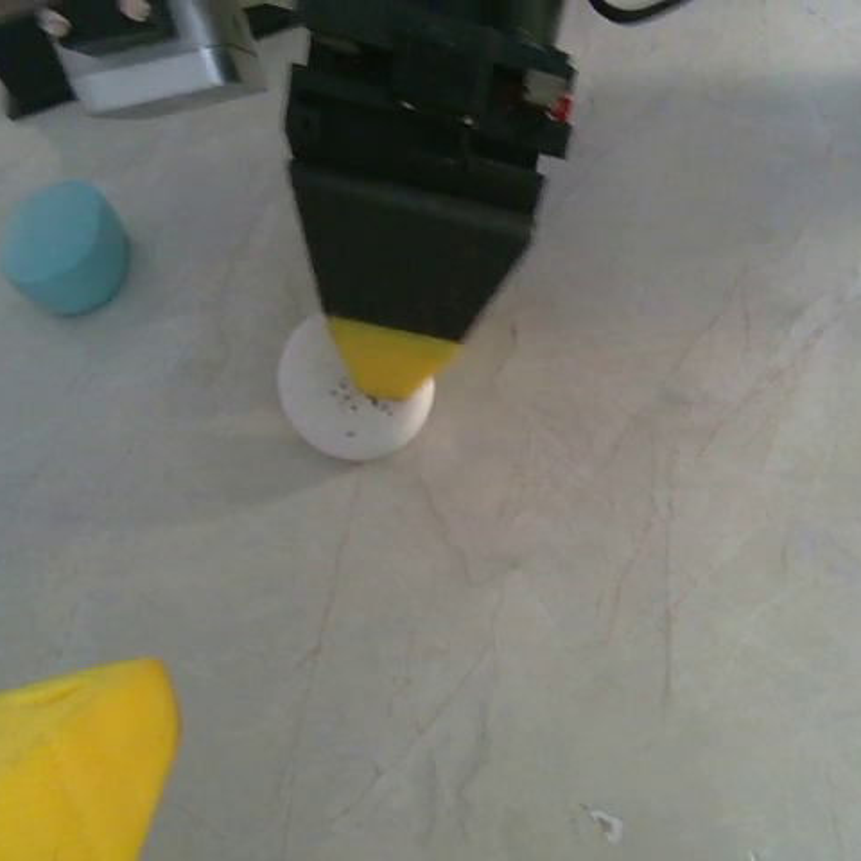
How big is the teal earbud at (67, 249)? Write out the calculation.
Physical size ≈ 4.9 cm
Edge pixels: (24, 294), (111, 206)
Size in the image = √((111 − 24)² + (294 − 206)²) = 124 px
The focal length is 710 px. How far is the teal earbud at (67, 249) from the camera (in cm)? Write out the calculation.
Distance from the camera = focal length × physical size ÷ size in the image = 710 × 4.9 ÷ 124 = 28.1 cm
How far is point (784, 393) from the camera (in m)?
0.230
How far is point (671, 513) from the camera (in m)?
0.213
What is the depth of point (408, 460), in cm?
23.3
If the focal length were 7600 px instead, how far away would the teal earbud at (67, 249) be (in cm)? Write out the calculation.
Distance from the camera = focal length × physical size ÷ size in the image = 7600 × 4.9 ÷ 124 = 300.3 cm
